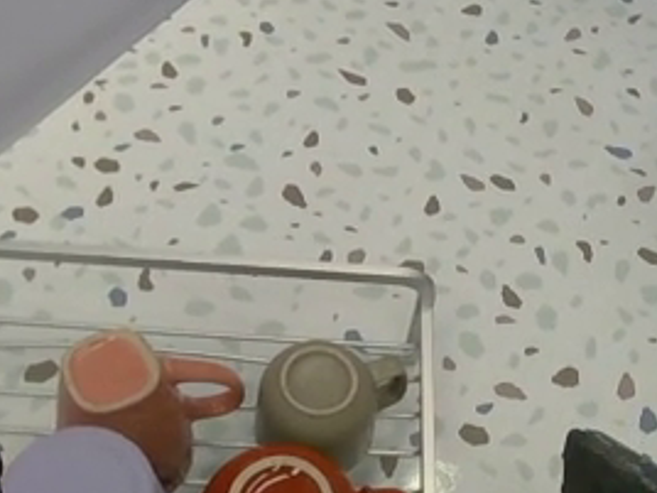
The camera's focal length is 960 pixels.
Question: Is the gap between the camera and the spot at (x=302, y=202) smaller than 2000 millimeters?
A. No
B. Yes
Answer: B.

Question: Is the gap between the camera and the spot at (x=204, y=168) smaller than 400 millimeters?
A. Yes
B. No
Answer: B.

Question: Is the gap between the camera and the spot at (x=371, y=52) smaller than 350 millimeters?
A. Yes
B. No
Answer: B.

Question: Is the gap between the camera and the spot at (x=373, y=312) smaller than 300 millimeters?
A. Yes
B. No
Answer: B.

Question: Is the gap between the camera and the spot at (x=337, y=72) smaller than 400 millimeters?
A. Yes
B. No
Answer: B.

